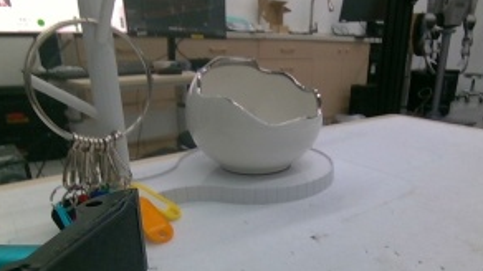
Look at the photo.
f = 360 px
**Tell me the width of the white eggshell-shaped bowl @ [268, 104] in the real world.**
My estimate is 12.3 cm.

